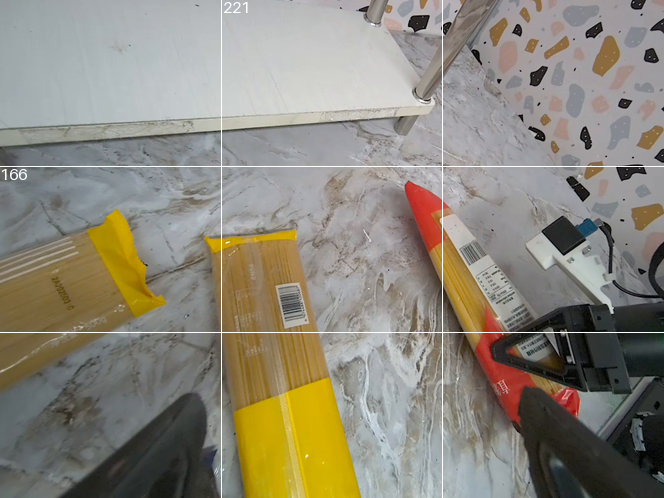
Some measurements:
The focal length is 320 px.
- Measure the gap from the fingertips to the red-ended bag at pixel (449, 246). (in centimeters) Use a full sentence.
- From the fingertips, the distance to the red-ended bag at pixel (449, 246) comes to 28.4 cm.
